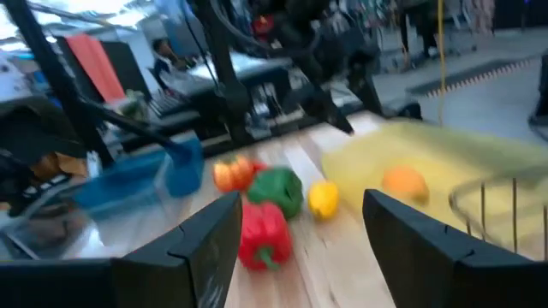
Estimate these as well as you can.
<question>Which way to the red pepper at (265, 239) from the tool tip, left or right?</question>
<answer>left</answer>
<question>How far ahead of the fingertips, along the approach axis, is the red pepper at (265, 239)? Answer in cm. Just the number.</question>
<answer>17.3</answer>
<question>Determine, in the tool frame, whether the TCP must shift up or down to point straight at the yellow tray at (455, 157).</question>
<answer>down</answer>
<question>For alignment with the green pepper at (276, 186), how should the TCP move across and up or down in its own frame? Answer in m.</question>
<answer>left by 0.013; down by 0.129</answer>
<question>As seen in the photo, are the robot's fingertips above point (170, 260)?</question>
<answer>yes</answer>
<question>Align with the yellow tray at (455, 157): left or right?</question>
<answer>right</answer>
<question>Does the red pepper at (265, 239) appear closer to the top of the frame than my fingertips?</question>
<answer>no</answer>
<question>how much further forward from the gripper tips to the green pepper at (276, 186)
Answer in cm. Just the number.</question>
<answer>27.0</answer>
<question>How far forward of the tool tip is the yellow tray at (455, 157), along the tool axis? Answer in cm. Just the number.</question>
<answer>31.6</answer>
